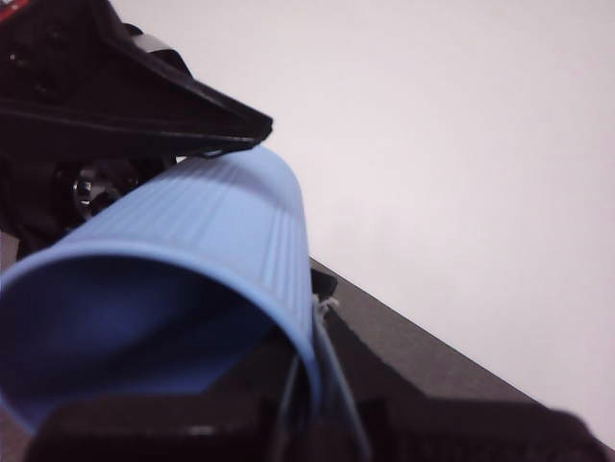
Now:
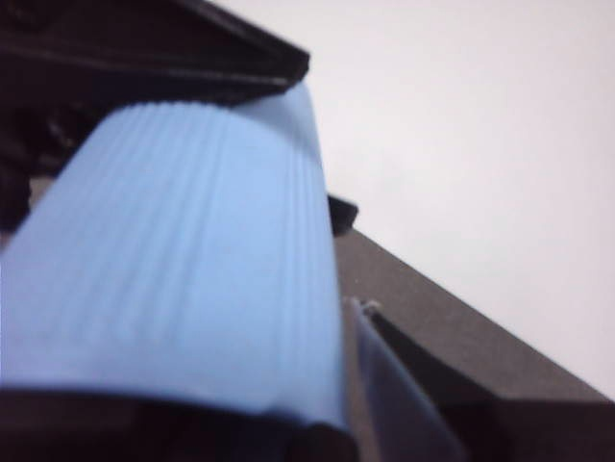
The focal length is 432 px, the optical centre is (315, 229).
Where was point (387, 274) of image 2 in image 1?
[389, 325]
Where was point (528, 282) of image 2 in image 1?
[529, 331]
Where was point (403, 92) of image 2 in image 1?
[396, 151]
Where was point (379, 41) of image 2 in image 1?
[372, 106]
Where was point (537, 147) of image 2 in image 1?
[526, 200]
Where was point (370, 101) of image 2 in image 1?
[366, 159]
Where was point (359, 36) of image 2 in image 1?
[354, 101]
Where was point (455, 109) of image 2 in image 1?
[446, 165]
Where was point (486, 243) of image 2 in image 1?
[485, 293]
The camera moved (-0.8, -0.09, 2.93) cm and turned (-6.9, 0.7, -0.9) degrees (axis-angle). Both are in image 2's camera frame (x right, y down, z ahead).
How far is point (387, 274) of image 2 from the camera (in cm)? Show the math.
Same point in image 1: (389, 325)
Lens distortion: small
Without the rotation = (389, 325) rotated by (6.9, -0.7, 0.9) degrees = (381, 273)
Disparity in x = 381 - 387 = -6 px, too small to triangulate
Depth: about 82.4 cm
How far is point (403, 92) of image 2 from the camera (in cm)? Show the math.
Same point in image 1: (396, 151)
Lens distortion: small
Without the rotation = (396, 151) rotated by (6.9, -0.7, 0.9) degrees = (395, 97)
Disparity in x = 395 - 403 = -8 px, too small to triangulate
Depth: about 73.5 cm
